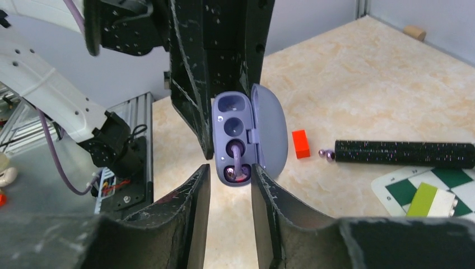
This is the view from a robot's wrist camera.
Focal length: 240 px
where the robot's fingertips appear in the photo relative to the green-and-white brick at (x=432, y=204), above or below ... above
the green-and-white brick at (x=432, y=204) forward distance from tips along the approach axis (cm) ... 5.4
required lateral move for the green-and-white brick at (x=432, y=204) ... right
